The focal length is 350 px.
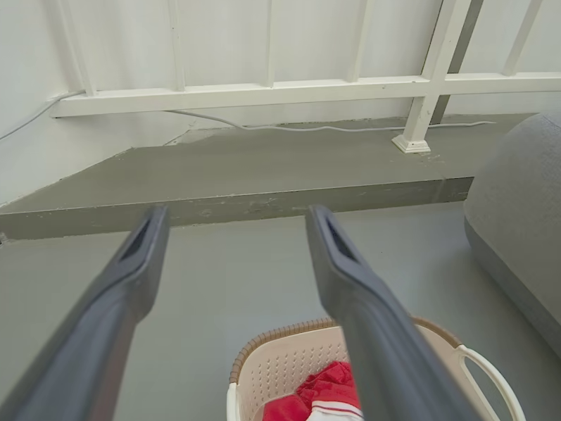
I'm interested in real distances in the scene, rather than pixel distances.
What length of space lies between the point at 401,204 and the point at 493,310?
0.294 meters

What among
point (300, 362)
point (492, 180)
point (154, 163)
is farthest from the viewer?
point (154, 163)

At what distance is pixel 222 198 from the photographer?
730 mm

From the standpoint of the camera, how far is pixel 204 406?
47.9cm

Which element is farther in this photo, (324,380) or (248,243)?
(248,243)

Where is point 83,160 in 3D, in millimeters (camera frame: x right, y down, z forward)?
(-469, -120, 756)

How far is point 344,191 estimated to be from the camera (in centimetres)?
80.2

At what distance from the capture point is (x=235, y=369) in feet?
1.266

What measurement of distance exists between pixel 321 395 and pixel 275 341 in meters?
0.096

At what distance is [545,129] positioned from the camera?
1.806 feet

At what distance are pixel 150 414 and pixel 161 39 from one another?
755 millimetres

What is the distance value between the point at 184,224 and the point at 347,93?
46.7cm

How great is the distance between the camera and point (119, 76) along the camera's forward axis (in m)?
0.740

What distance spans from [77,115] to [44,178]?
0.164 metres

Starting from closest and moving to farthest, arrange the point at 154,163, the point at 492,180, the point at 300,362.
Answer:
the point at 300,362 → the point at 492,180 → the point at 154,163

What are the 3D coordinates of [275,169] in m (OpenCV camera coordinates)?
(-0.013, -0.099, 0.830)

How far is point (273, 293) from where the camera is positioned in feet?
2.100

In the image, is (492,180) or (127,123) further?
(127,123)

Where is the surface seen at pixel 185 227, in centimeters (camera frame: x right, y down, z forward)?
(-21.1, 3.9, 74.6)

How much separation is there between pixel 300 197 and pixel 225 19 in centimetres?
47.2

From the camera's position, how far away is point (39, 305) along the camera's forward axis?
559 mm

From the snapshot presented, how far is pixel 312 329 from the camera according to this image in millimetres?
460

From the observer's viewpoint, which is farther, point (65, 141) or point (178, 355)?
point (65, 141)
